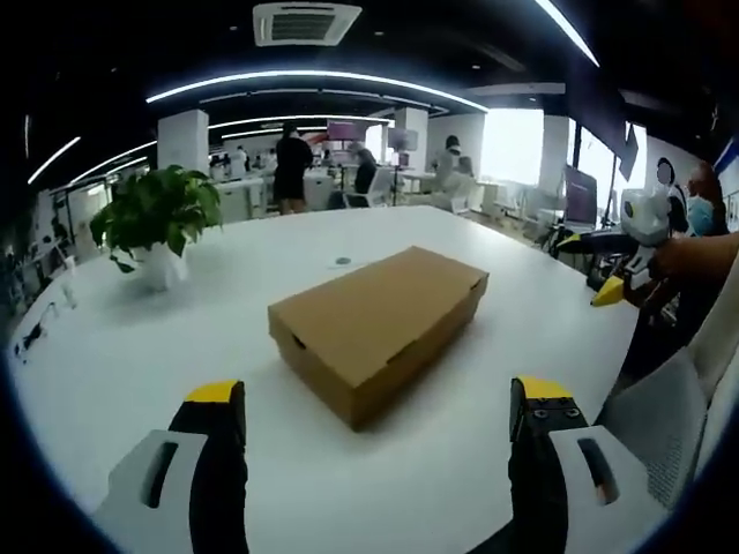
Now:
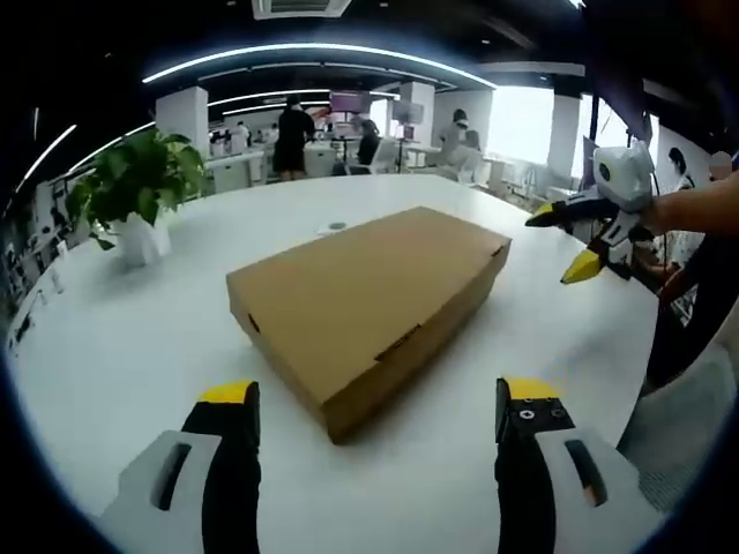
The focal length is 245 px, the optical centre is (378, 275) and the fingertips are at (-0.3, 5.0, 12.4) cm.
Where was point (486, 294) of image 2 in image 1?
[471, 316]
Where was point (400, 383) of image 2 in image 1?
[402, 385]
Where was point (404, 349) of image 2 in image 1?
[405, 357]
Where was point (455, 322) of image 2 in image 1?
[443, 338]
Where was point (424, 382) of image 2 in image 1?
[421, 384]
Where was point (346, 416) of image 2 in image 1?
[364, 406]
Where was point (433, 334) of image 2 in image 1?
[426, 346]
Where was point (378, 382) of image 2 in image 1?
[386, 382]
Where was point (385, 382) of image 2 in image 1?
[392, 381]
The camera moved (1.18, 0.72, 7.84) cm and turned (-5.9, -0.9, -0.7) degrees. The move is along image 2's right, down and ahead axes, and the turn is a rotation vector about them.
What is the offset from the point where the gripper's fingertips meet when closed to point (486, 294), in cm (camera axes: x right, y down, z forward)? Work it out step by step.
Same point in image 1: (471, 316)
Lens distortion: too large to triangulate
Estimated depth ≈ 31.4 cm
Right of the camera ≈ 15.0 cm
Down from the camera ≈ 2.7 cm
From the fingertips = (right, down, depth) − fingertips = (15.0, 2.7, 31.4) − (-0.3, 5.0, 12.4) = (15.3, -2.3, 19.0) cm
Would the fingertips close on that exact spot? no
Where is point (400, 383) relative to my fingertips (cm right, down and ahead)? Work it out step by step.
Same point in image 1: (402, 385)
Lens distortion: too large to triangulate
Estimated depth ≈ 19.8 cm
Right of the camera ≈ 1.9 cm
Down from the camera ≈ 9.5 cm
From the fingertips = (right, down, depth) − fingertips = (1.9, 9.5, 19.8) − (-0.3, 5.0, 12.4) = (2.2, 4.5, 7.4) cm
Would the fingertips close on that exact spot? no
